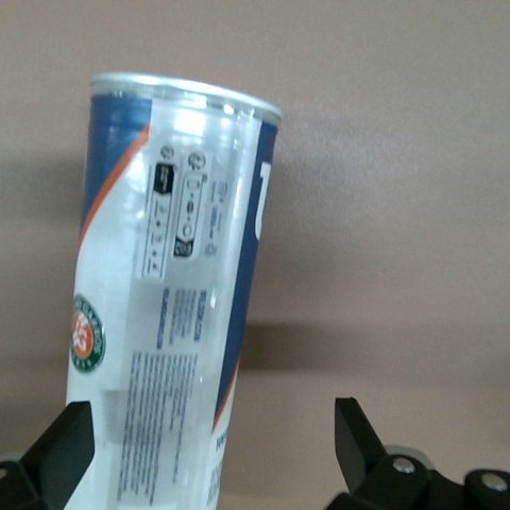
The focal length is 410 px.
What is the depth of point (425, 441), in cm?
23.4
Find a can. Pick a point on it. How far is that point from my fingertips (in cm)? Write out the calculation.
Where the fingertips would meet: at (214, 406), depth ≈ 16.4 cm
Can: at (170, 287), depth ≈ 14.3 cm
Forward = object depth - fingertip depth = 14.3 - 16.4 = -2.1 cm
Right of the fingertips ≈ -1.4 cm
Down from the fingertips ≈ -4.9 cm
Distance = sqrt(forward^2 + right^2 + down^2) = sqrt((-2.1)^2 + (-1.4)^2 + (-4.9)^2) = 5.5 cm
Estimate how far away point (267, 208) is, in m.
0.209
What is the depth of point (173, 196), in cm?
13.6
